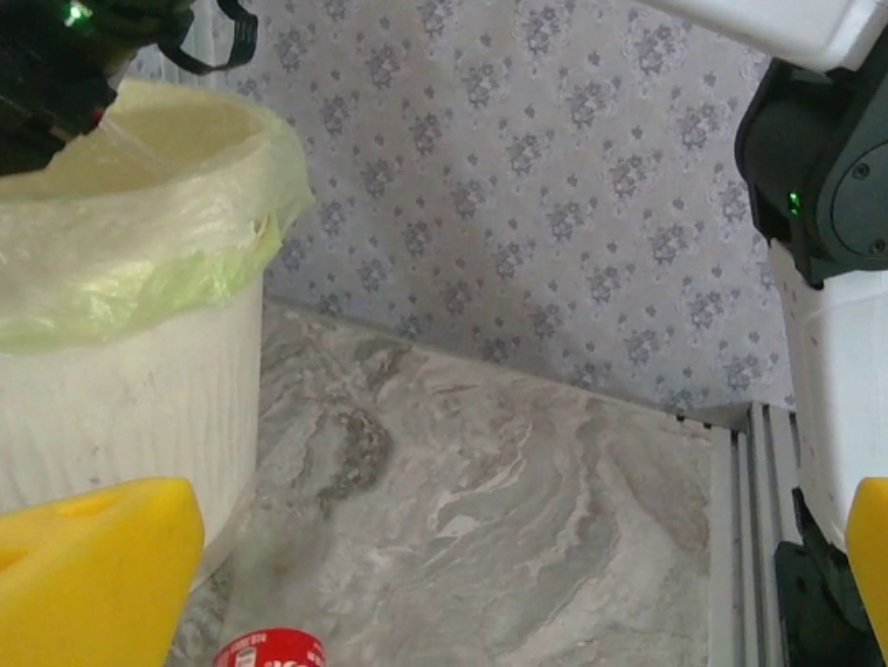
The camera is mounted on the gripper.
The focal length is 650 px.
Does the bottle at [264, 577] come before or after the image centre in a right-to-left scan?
after
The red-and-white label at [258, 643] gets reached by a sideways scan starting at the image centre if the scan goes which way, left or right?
left
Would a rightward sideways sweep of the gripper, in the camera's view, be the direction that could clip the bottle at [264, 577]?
no
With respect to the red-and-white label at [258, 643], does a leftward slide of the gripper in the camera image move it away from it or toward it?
toward it
